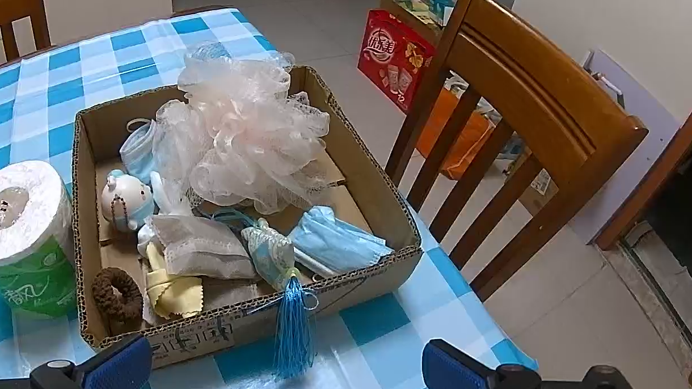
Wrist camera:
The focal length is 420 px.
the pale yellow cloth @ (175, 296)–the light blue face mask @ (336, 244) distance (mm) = 131
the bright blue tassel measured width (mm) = 25
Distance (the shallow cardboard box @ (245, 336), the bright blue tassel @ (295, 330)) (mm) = 51
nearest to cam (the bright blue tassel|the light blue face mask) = bright blue tassel
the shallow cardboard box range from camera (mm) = 311
